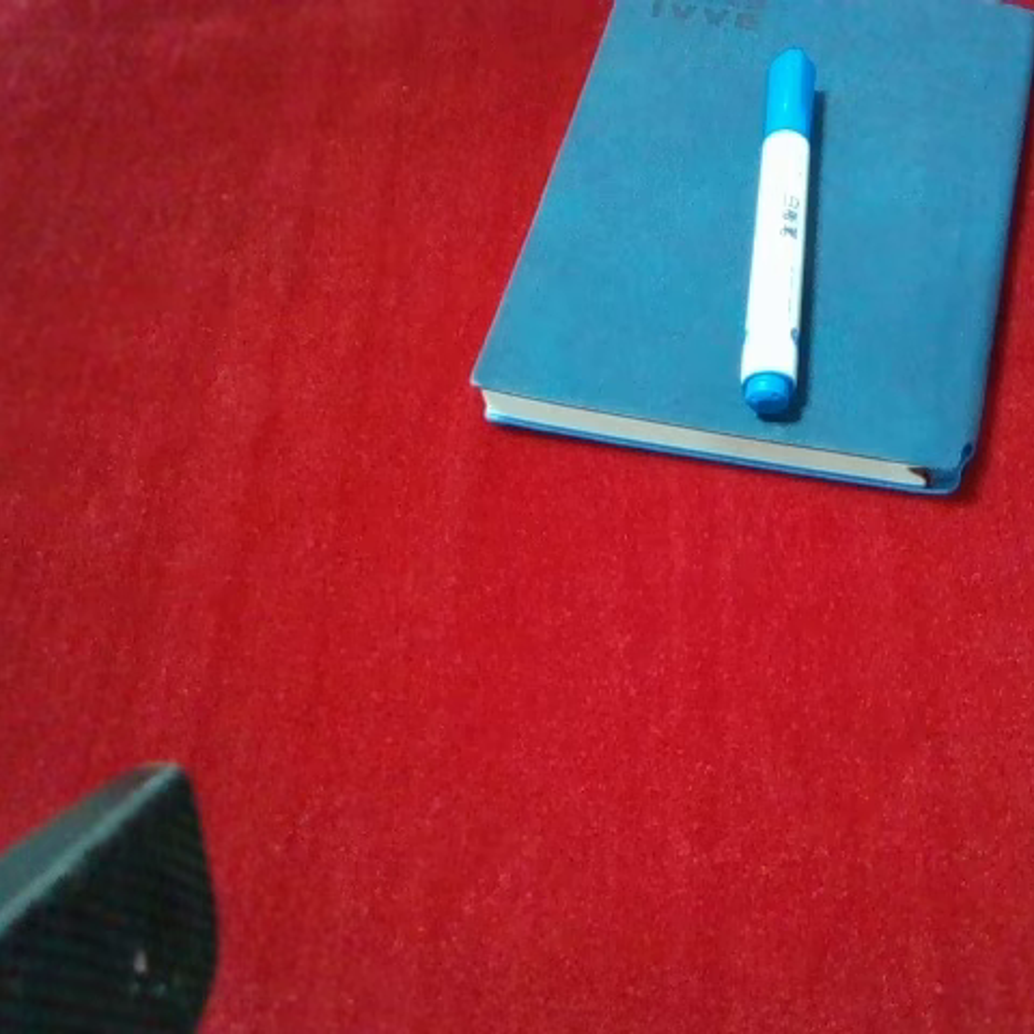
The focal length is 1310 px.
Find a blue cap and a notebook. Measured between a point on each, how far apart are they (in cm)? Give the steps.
Blue cap: pixel (793, 70), depth: about 44.8 cm
Notebook: pixel (615, 334), depth: about 41.5 cm
Difference in the image plane: about 11.1 cm
Depth difference = 44.8 - 41.5 = 3.3 cm
Total distance = sqrt(difference in the image plane^2 + depth difference^2) = sqrt(11.1^2 + 3.3^2) = 11.6 cm
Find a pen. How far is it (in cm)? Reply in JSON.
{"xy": [783, 184], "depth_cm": 42.6}
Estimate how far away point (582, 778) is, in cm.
35.8
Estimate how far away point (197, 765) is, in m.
0.367
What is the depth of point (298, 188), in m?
0.480
